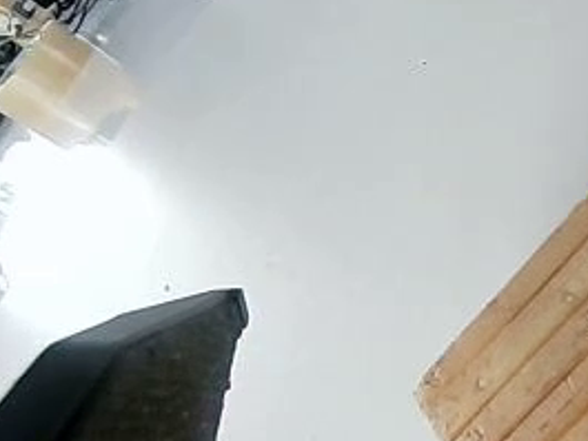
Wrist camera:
Operator: Say the depth of the spot at pixel column 467, row 211. In cm, please. No need to be exact.
Robot: 16 centimeters
Operator: The spot at pixel column 475, row 162: less than 10 centimeters from camera? (yes/no)
Robot: No
Operator: the depth at the spot at pixel column 356, row 302 (cm)? No need to be exact.
Robot: 18 centimeters
Operator: Depth of the spot at pixel column 72, row 122 from the viewer (cm)? No need to be exact.
Robot: 55 centimeters
Operator: Say whether the spot at pixel column 584, row 204 is located less than 7 centimeters from the camera that shot this. (yes/no)
Robot: No
Operator: Say the depth of the spot at pixel column 187, row 382. In cm, please. No need to be exact.
Robot: 9 centimeters
Operator: So how far away from us is the spot at pixel column 575, row 264 in this picture (cm)? No need to be exact.
Robot: 11 centimeters
